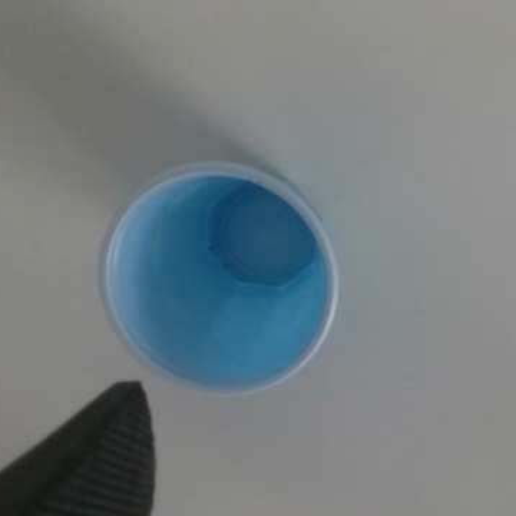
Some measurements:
How far do I need to slide sideways to line up with the cup? Answer in meters. Positive means right.

-0.050

Estimate how much forward motion is left before the fingertips draw level with the cup. Answer in meters.

0.147

